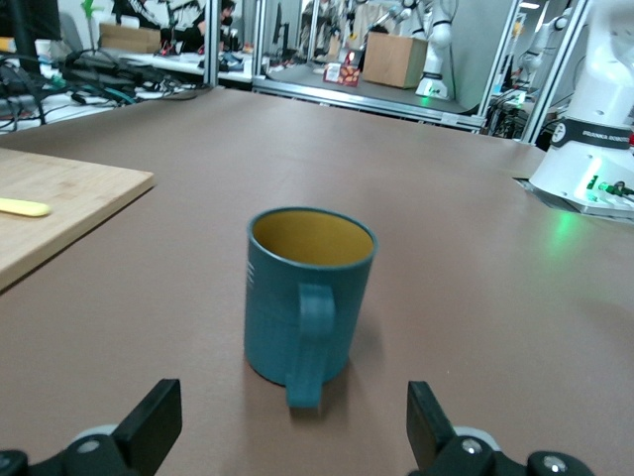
(1) If the gripper's fingertips are the origin and the axes are the camera's (x forward, y left, z up), what are the cup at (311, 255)'s coordinates in millimeters?
Solution: 111, -4, 53
(2) Using a camera-centered coordinate system with x forward, y left, z up, where is the small handle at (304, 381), in millimeters?
Solution: 207, 8, -75
